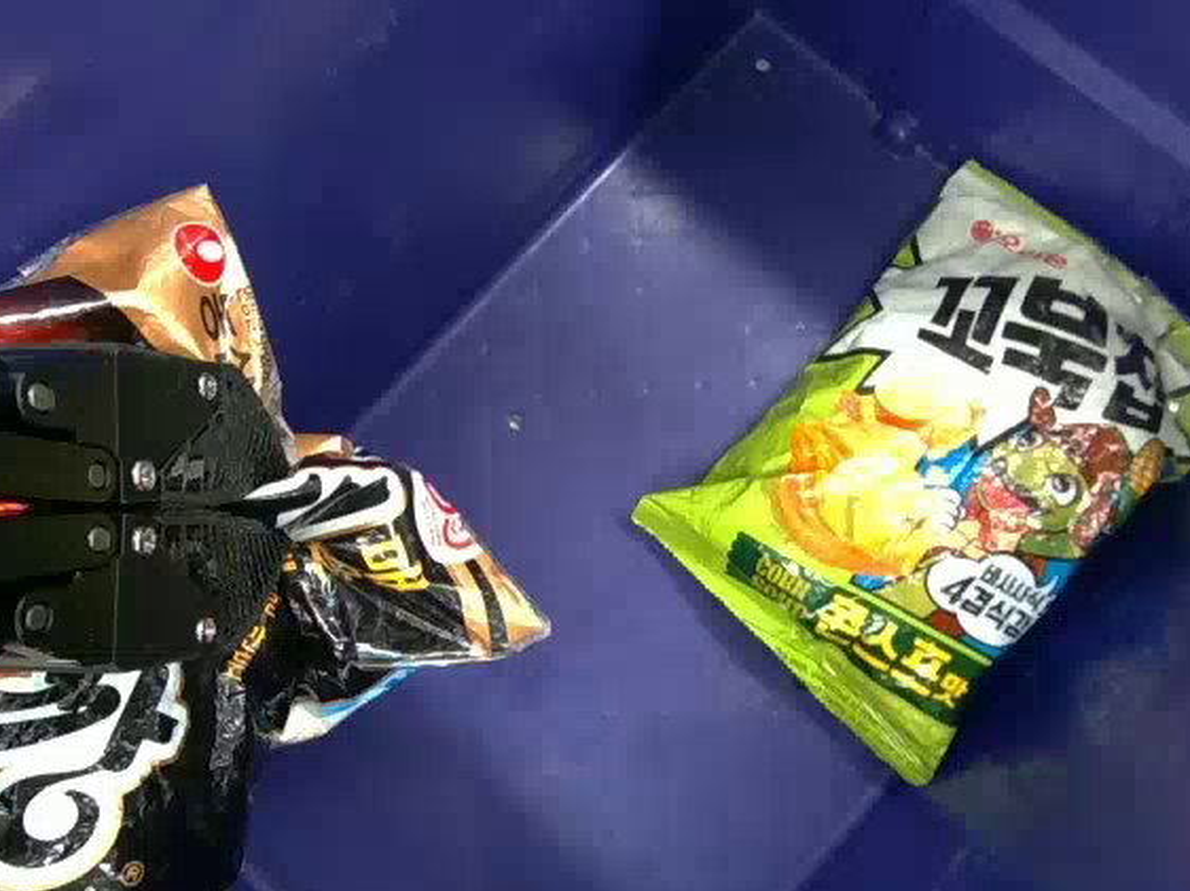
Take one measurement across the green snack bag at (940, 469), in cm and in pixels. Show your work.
Actual size ≈ 16.7 cm
Endpoints: (775, 650), (1126, 268)
Size in pixels = √((1126 − 775)² + (650 − 268)²) = 519 px
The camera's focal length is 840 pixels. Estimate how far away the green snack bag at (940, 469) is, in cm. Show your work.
Depth = focal length × actual size / size in pixels = 840 × 16.7 / 519 = 27.0 cm
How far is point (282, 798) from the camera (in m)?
0.293
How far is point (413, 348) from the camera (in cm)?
30.1
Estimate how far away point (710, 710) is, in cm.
29.1
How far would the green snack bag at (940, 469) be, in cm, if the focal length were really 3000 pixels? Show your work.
Depth = focal length × actual size / size in pixels = 3000 × 16.7 / 519 = 96.5 cm
